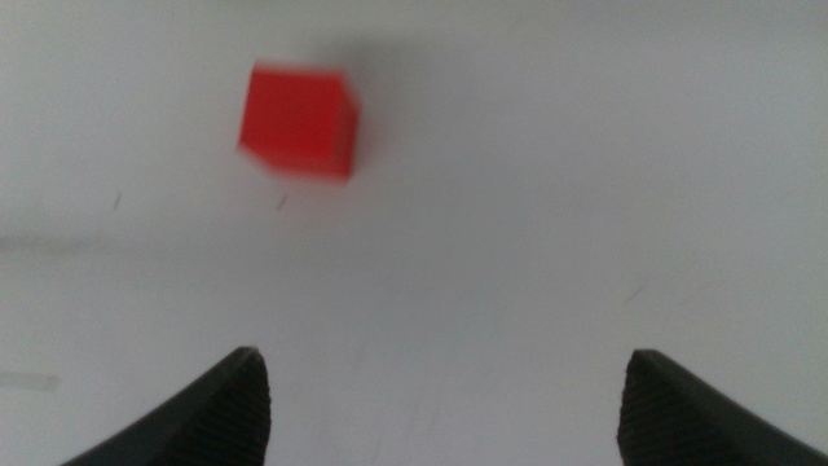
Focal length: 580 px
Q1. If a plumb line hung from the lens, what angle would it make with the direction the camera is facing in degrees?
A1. 8°

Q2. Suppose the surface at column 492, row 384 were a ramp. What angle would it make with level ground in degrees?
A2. 0°

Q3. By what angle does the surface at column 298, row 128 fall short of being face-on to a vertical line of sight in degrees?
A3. 7°

